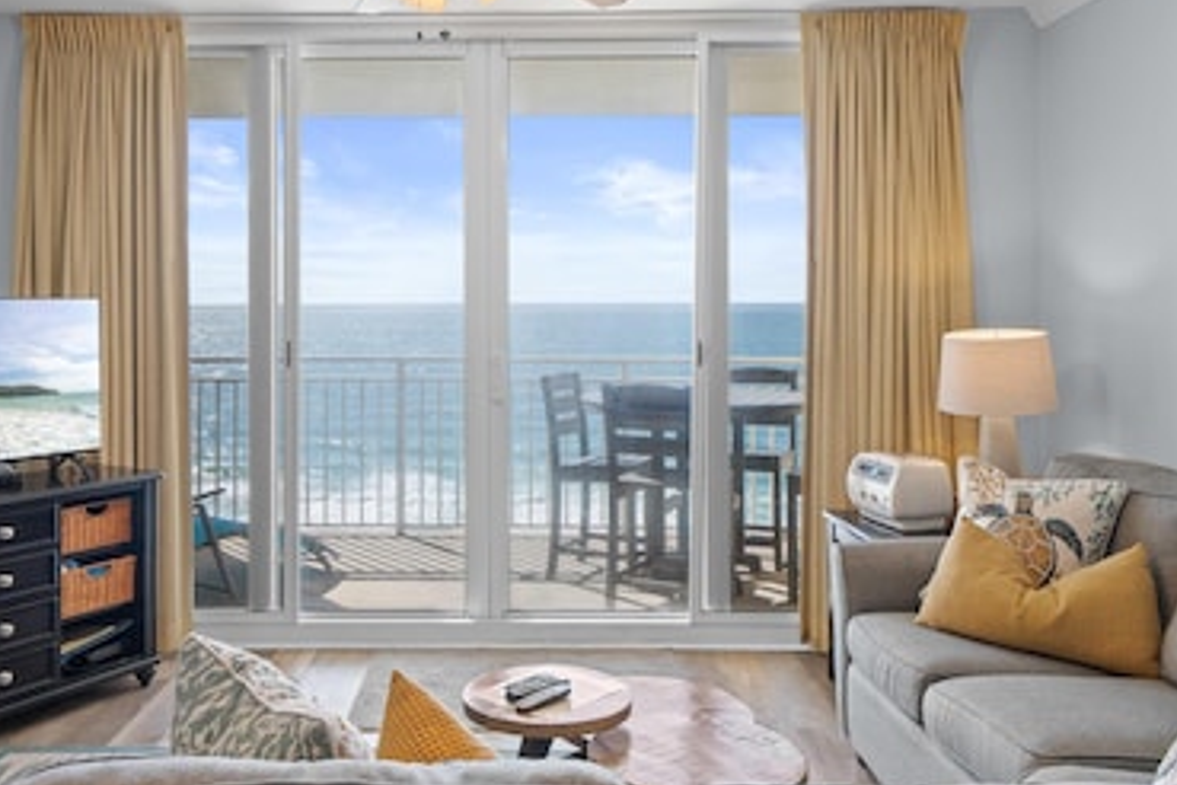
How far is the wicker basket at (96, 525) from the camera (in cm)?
420.7
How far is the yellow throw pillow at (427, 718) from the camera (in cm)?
157.2
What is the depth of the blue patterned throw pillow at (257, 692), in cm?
148.5
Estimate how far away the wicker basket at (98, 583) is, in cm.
418.8
